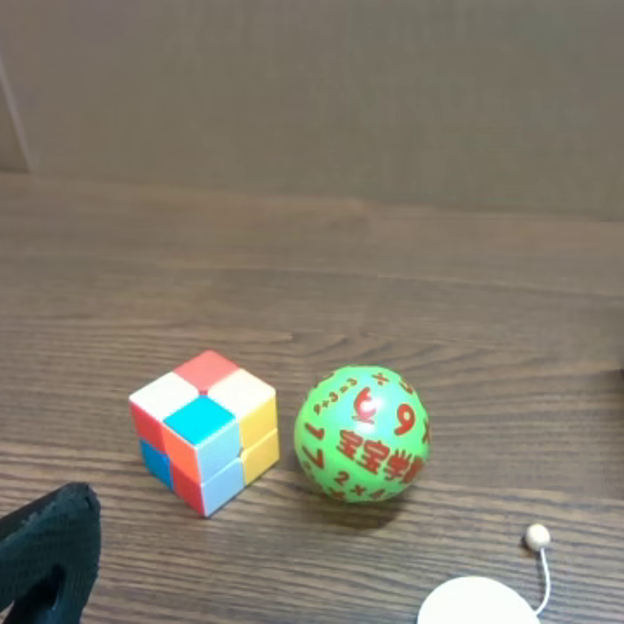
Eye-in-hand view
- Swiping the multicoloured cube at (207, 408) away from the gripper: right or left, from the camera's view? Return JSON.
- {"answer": "left"}
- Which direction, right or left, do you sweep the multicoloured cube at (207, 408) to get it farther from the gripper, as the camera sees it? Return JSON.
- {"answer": "left"}
